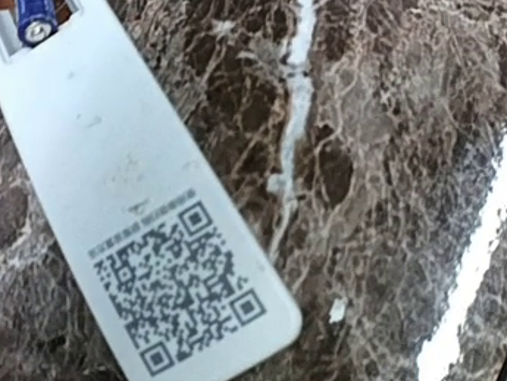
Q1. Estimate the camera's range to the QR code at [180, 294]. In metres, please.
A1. About 0.093 m from the camera.

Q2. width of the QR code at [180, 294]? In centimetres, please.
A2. About 2.5 cm across.

